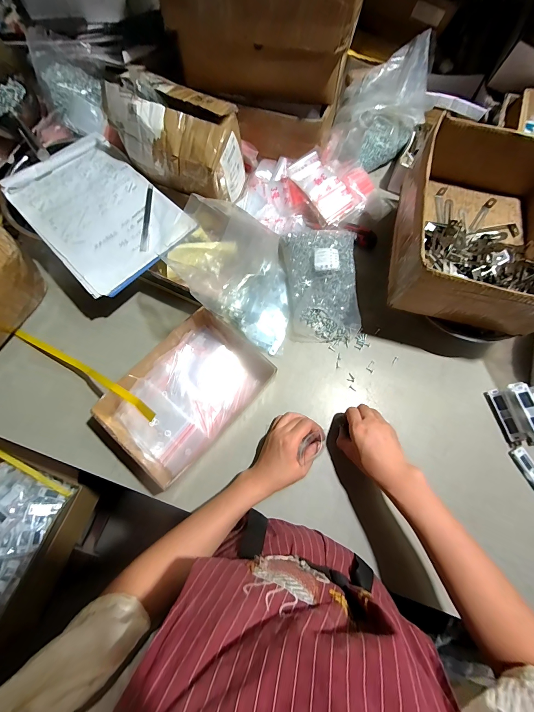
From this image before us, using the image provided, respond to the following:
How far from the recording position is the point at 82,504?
66.2cm

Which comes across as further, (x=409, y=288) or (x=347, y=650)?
(x=409, y=288)

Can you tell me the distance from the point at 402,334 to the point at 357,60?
2.086 feet

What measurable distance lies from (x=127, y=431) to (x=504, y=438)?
0.659 meters

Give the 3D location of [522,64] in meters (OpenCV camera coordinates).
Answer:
(0.514, -0.585, 0.608)

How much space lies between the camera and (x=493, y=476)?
540mm

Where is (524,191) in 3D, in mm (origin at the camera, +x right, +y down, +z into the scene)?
(490, -313, 576)

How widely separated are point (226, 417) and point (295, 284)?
278 millimetres

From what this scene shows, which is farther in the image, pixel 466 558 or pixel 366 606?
pixel 466 558

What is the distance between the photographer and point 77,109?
0.598 metres

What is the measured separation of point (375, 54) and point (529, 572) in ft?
3.585

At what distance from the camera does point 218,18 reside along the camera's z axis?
0.468 metres

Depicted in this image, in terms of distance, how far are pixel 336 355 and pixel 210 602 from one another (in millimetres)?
426

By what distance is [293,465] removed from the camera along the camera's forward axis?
47.1 cm

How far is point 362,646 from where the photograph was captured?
0.720 ft

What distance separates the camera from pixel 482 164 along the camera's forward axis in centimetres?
55.1

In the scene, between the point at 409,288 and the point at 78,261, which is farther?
the point at 78,261

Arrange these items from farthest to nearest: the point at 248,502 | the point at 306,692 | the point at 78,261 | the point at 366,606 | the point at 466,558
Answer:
the point at 78,261
the point at 248,502
the point at 466,558
the point at 366,606
the point at 306,692

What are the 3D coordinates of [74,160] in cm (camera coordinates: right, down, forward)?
(-36.6, -37.3, 57.7)

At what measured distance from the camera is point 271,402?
55.5 cm

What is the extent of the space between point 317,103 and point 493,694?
2.800 feet

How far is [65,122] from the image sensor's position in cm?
60.4

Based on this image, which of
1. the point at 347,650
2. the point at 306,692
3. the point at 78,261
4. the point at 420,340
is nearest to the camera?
the point at 306,692
